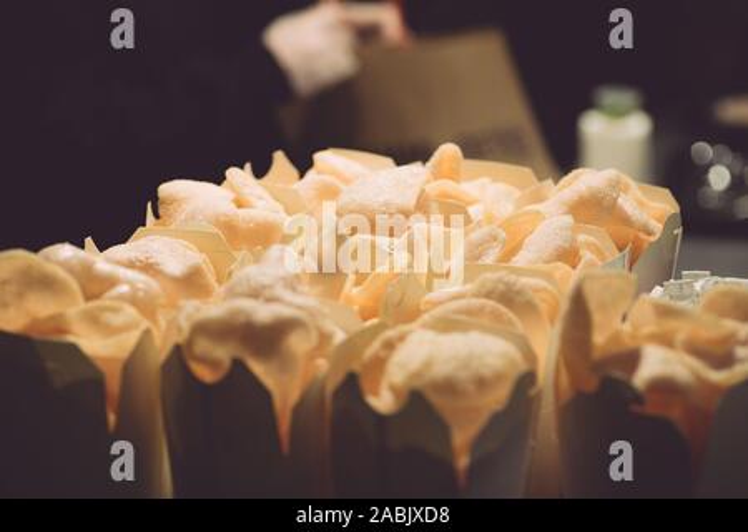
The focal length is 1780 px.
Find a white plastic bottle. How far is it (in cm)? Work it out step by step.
Position in the image: (617, 133)
Edge pixels: (604, 85), (632, 177)
Size in pixels = √((632 − 604)² + (177 − 85)²) = 96 px
Real size ≈ 10.3 cm
Distance from the camera = focal length × real size / size in pixels = 1780 × 10.3 / 96 = 191.0 cm
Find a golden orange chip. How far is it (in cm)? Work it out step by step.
Position in the image: (258, 349)
Edge pixels: (190, 318), (314, 373)
Size in pixels = √((314 − 190)² + (373 − 318)²) = 136 px
Real size ≈ 5.6 cm
Distance from the camera = focal length × real size / size in pixels = 1780 × 5.6 / 136 = 73.3 cm
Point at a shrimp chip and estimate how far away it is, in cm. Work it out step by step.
Position in the image: (449, 378)
Edge pixels: (364, 363), (512, 389)
Size in pixels = √((512 − 364)² + (389 − 363)²) = 150 px
Real size ≈ 6.1 cm
Distance from the camera = focal length × real size / size in pixels = 1780 × 6.1 / 150 = 72.4 cm
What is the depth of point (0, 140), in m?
1.404
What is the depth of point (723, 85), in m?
2.335
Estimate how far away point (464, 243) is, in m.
0.858
